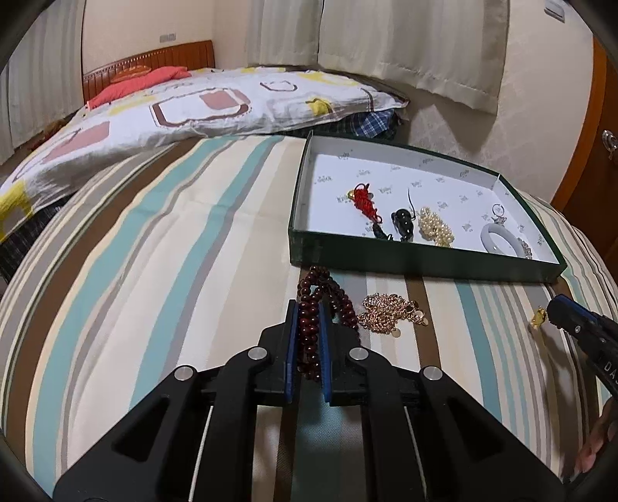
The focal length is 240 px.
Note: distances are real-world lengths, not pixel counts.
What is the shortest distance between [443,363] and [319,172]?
240mm

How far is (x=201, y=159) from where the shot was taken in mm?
301

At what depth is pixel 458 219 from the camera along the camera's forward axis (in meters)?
0.24

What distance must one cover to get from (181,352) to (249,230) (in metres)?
0.12

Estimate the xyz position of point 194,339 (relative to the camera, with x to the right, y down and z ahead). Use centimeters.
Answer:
(-7.1, 5.6, 12.7)

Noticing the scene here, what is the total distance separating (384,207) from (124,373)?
268 millimetres

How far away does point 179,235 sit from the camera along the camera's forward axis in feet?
0.62

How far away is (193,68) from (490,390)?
277.3 centimetres

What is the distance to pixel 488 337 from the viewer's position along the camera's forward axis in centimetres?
13.7

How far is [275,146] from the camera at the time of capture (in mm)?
341

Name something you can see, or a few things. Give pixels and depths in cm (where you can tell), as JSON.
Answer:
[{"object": "striped bedcover", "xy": [155, 270], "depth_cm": 15.9}, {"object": "bead string", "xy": [309, 332]}]

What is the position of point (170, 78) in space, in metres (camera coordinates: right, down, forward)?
(-1.081, -1.330, 1.257)

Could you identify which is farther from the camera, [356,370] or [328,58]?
[328,58]

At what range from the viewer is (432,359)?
128mm

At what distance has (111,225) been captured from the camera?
0.19 metres

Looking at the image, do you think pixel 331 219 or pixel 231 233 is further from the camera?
pixel 331 219

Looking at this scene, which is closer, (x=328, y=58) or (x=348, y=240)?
(x=348, y=240)

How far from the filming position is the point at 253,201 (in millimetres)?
230
